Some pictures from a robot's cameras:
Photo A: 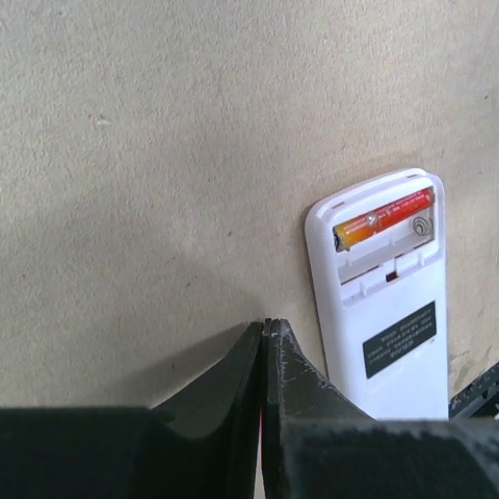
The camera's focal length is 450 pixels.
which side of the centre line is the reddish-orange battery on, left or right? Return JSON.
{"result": "right"}
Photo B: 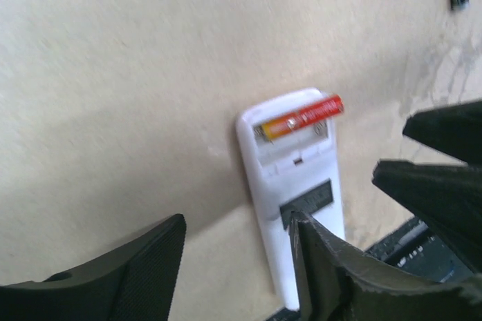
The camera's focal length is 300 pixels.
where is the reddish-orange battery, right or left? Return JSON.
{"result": "right"}
